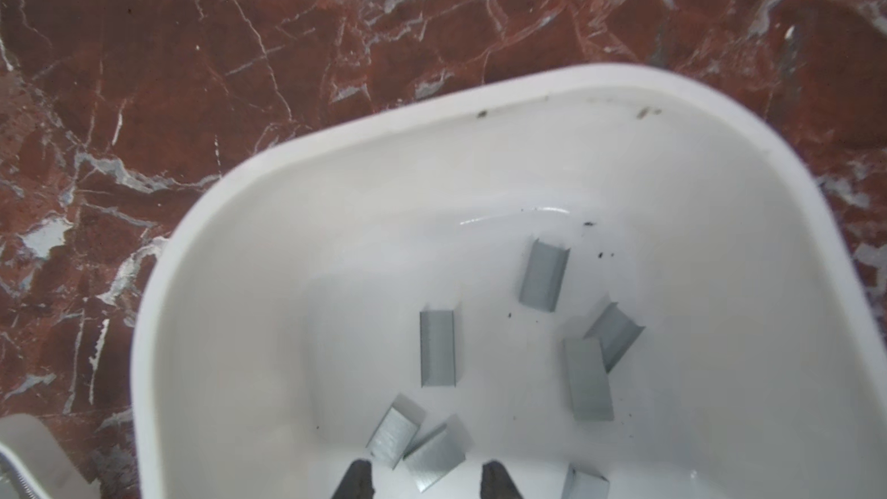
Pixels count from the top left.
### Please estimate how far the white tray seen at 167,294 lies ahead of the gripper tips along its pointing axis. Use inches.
0.7 in

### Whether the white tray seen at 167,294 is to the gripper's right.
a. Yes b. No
b

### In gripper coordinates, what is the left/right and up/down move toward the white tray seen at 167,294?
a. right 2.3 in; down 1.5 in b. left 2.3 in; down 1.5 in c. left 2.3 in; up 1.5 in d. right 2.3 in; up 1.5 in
c

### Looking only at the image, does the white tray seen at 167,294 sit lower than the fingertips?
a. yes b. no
b

